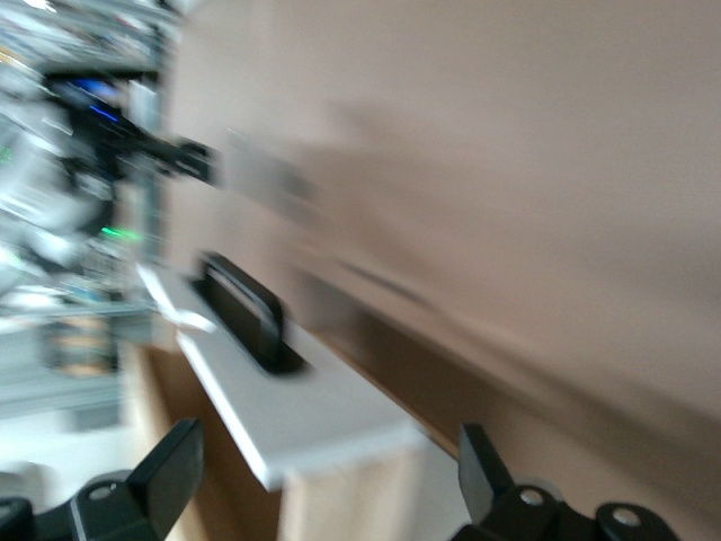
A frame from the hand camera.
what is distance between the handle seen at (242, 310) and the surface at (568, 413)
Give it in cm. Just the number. 21.2
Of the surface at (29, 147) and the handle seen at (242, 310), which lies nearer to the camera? handle seen at (242, 310)
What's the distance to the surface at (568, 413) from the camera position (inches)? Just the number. 9.4
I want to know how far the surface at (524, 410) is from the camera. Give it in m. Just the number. 0.264
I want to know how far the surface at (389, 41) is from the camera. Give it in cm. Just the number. 37.1
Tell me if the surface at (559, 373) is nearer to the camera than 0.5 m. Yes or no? Yes.
